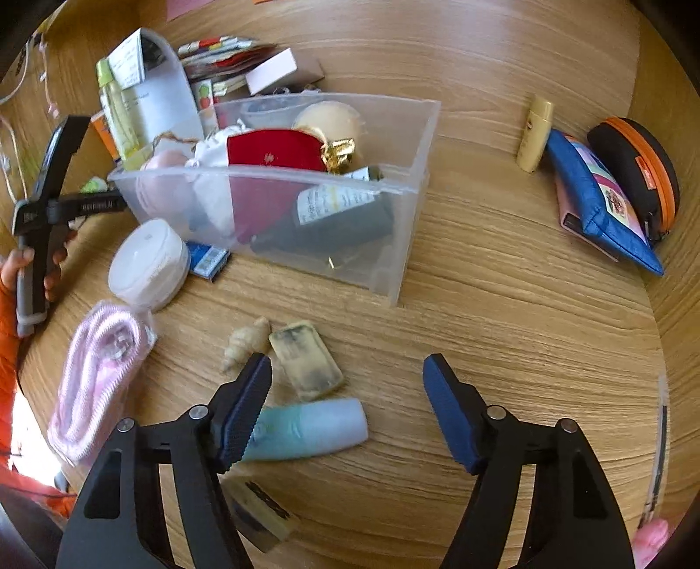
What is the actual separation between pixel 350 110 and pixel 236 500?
0.866ft

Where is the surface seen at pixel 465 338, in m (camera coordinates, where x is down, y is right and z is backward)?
(0.027, 0.068, -0.141)

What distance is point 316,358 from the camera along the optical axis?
0.419ft

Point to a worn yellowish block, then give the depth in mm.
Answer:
(306,361), 127 mm

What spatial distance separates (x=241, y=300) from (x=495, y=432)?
0.152 m

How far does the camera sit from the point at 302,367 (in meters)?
0.125

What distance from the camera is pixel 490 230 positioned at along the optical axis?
19.3 cm

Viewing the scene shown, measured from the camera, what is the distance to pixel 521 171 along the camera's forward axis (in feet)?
0.842

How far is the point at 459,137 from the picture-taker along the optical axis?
29.9 cm

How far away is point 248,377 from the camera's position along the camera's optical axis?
89 mm

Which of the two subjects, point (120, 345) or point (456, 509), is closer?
point (456, 509)

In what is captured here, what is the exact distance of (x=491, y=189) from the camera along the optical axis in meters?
0.229

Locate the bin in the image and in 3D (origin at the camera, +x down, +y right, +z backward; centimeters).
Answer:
(394, 245), at (-2.0, 2.2, -11.9)

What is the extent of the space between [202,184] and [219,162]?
0.084m

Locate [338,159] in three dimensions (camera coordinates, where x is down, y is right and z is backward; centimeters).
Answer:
(-8.5, -0.4, -16.1)

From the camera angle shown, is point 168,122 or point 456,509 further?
point 168,122

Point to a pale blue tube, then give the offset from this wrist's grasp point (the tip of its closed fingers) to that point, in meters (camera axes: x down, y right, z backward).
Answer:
(309,429), offset (0.022, -0.017, 0.026)

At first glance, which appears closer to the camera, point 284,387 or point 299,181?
point 299,181

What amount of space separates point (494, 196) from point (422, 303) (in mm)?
153

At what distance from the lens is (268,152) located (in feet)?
0.513
